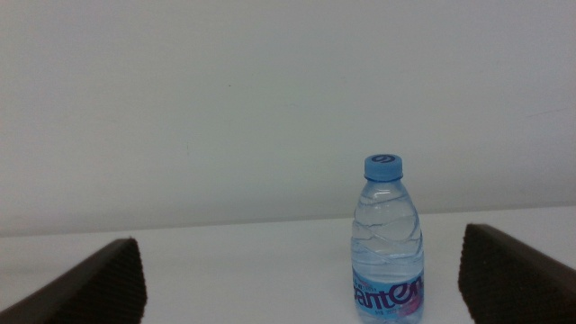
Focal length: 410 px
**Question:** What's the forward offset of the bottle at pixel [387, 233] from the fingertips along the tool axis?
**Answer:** About 201mm, forward only.

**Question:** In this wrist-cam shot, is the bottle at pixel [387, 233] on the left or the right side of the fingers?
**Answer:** It's right for the bottle at pixel [387, 233].

